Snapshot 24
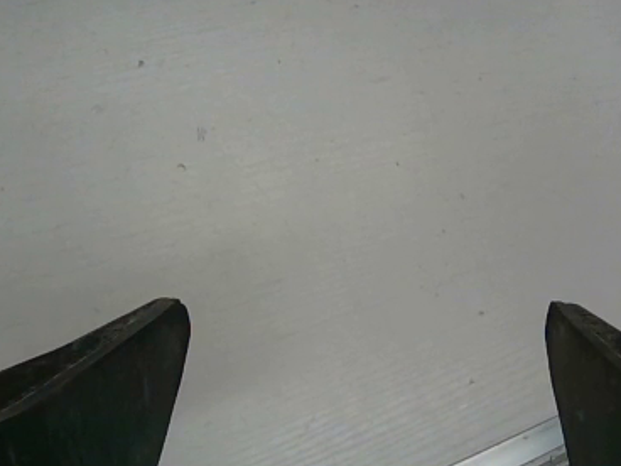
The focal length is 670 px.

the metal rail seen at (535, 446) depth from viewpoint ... 13.8 in
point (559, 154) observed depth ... 15.0 in
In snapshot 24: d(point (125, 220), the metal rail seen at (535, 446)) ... 9.7 in
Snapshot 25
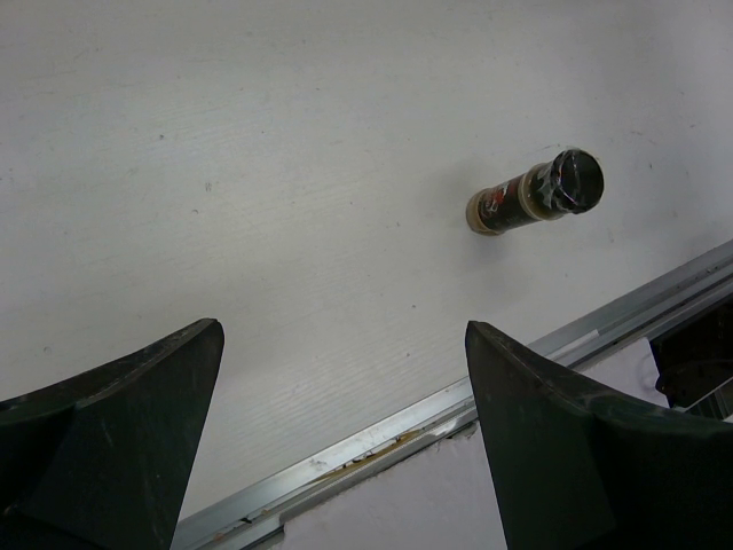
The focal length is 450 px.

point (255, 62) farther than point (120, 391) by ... 9.6 in
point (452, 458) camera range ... 13.7 in
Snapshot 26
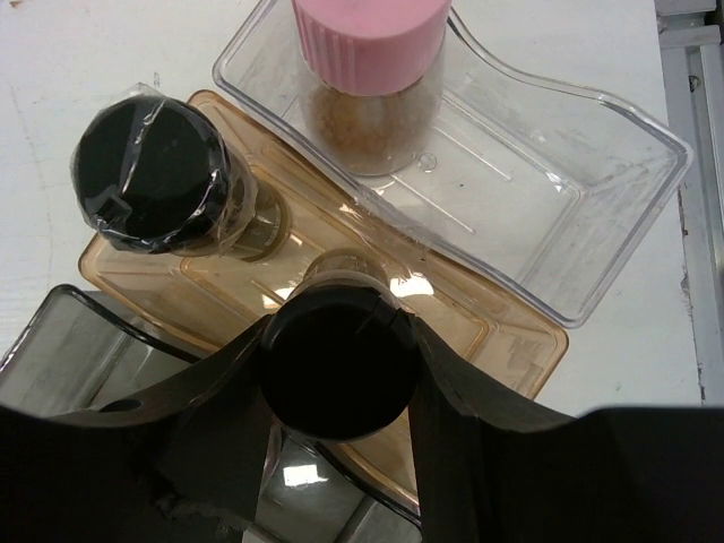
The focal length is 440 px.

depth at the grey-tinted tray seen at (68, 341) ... 6.9 in
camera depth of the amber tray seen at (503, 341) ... 7.8 in
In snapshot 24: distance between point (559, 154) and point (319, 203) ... 5.9 in
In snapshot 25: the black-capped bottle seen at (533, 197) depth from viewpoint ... 11.8 in
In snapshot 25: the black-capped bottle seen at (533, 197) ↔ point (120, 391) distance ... 11.0 in
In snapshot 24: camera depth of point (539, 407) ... 13.9 in
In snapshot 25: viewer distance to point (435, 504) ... 13.4 in
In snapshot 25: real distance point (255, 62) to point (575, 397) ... 13.0 in
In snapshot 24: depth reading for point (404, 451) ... 13.2 in
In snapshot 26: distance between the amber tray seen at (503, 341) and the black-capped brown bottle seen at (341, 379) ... 4.3 in
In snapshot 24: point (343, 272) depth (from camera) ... 13.5 in
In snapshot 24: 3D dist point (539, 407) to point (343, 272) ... 5.3 in
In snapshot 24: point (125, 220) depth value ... 12.9 in
